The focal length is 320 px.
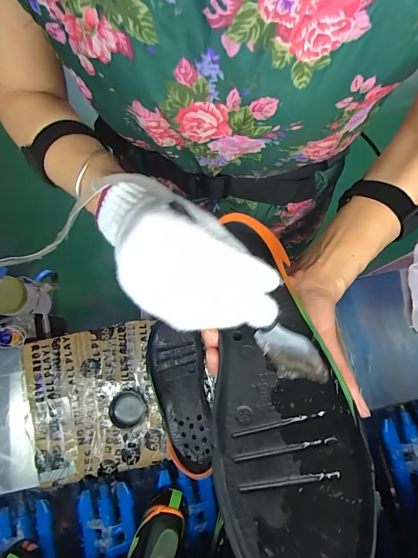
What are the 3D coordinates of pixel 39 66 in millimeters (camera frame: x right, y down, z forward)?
(-159, -200, 299)

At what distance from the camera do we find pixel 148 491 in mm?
727

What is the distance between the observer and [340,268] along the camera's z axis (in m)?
0.299

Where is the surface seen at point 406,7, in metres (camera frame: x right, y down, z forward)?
(0.099, -0.136, 0.159)

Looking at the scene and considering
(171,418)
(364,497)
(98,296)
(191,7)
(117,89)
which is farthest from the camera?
(98,296)

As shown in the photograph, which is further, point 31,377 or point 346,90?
point 31,377

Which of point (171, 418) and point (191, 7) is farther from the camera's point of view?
point (171, 418)

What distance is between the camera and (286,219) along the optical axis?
397mm

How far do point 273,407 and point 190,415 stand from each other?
0.342 metres

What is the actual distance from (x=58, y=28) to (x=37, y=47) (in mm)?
118

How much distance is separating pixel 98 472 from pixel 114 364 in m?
0.175

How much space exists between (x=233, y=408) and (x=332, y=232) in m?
0.200

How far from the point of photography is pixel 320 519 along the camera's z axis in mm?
186

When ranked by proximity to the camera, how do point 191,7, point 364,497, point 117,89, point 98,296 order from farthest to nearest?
point 98,296
point 117,89
point 364,497
point 191,7

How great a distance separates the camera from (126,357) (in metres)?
0.578

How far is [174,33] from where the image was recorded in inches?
6.89

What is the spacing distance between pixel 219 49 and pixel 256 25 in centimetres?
2.3

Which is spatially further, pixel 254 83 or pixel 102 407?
pixel 102 407

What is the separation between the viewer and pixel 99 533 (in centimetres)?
54.6

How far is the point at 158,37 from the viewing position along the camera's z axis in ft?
0.584

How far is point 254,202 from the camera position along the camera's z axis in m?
0.371

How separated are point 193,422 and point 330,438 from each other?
35.7 cm

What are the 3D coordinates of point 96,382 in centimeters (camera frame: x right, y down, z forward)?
(-20.1, 18.4, 56.6)
